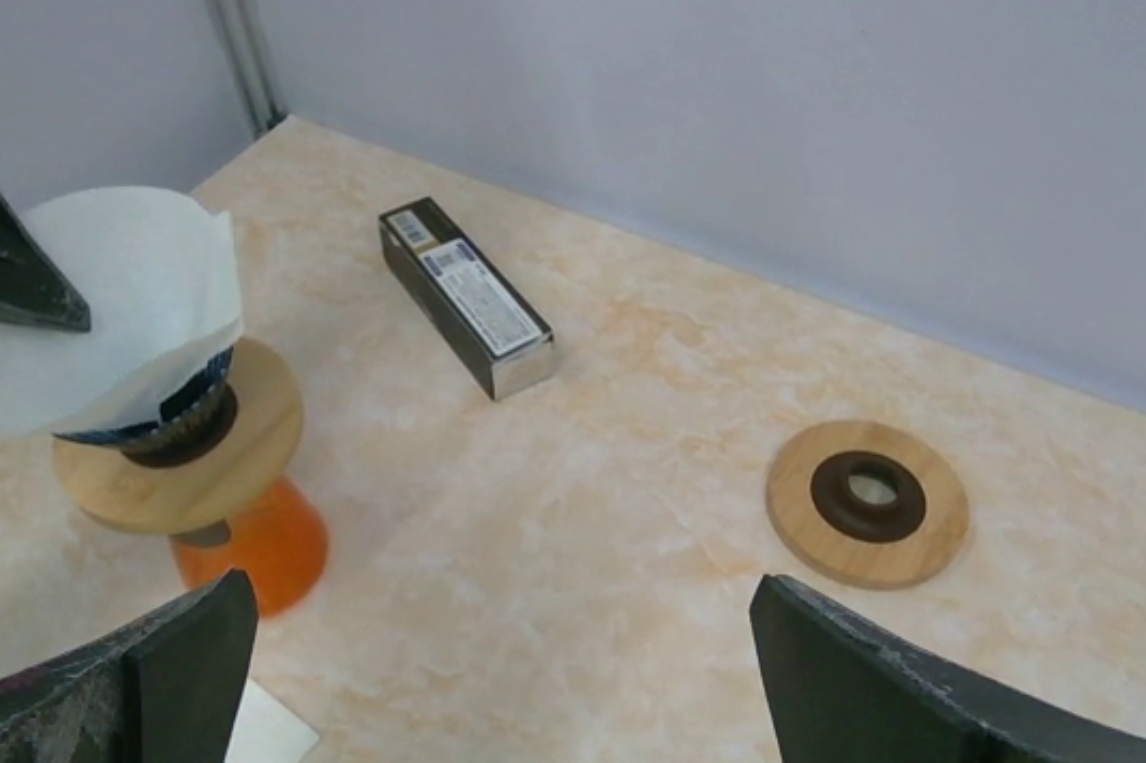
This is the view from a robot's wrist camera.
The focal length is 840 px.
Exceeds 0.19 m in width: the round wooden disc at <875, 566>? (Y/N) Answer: N
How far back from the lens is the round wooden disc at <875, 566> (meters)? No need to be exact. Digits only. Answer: 0.49
